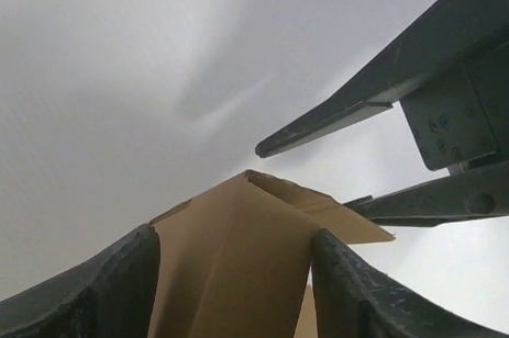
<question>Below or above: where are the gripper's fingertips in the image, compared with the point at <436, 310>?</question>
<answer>Above</answer>
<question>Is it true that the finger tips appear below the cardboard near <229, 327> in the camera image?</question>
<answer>No</answer>
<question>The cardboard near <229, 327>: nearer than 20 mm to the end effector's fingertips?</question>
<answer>No</answer>
